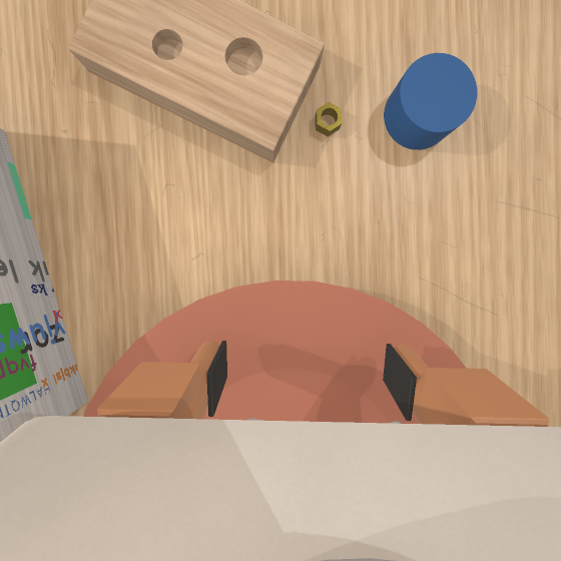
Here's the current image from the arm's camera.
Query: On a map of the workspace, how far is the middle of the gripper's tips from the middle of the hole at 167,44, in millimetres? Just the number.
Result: 160
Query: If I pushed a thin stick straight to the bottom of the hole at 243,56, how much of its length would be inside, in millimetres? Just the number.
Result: 7
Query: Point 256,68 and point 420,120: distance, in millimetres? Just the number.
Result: 83
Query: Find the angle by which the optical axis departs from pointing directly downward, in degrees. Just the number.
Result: 2
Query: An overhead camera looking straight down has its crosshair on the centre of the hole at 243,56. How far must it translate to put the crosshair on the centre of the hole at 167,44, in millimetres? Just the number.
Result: 36
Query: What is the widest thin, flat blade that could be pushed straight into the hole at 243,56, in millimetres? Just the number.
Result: 18
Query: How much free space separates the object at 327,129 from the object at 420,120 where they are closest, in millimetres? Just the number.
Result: 24
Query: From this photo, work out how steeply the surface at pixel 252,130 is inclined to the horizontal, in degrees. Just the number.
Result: 0
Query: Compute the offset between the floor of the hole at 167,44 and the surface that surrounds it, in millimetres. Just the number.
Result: 6
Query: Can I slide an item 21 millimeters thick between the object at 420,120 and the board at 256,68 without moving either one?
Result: Yes.
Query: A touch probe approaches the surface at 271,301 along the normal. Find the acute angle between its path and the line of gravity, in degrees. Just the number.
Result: 10
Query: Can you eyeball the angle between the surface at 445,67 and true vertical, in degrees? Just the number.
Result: 90
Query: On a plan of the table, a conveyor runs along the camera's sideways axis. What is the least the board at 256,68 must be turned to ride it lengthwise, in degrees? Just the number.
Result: 26
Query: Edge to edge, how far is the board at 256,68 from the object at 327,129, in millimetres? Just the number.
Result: 9
